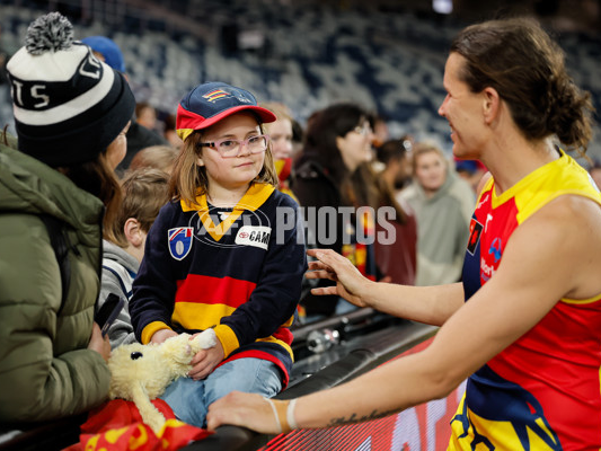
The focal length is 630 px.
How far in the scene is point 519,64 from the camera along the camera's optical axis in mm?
1327

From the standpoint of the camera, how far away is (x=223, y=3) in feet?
57.8

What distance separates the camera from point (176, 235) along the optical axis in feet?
6.07

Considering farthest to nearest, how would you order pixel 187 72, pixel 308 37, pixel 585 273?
pixel 308 37, pixel 187 72, pixel 585 273

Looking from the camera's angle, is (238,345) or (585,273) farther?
(238,345)

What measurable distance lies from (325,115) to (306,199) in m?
0.55

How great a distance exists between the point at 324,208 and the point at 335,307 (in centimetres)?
54

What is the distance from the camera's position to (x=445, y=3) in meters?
22.2

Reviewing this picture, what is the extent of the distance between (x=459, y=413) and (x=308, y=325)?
1.09 meters

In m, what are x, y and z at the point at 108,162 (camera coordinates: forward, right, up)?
(1.44, -0.44, 0.14)

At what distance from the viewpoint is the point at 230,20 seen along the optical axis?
628 inches

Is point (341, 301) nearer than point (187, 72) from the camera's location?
Yes

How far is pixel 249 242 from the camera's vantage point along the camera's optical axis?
6.02ft

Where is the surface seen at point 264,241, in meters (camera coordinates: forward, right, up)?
(1.85, -0.11, -0.05)

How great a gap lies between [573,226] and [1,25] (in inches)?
420

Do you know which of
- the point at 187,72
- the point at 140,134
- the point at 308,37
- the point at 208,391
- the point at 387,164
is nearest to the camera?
the point at 208,391

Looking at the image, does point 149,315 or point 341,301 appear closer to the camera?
point 149,315

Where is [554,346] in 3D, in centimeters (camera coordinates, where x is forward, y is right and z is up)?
(135, 54, -26)

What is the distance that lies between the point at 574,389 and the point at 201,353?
2.88 feet

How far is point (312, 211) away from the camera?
3415 mm

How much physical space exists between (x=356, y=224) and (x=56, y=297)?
2.49 metres

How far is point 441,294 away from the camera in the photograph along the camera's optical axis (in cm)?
173

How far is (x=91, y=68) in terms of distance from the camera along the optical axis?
1.37 meters
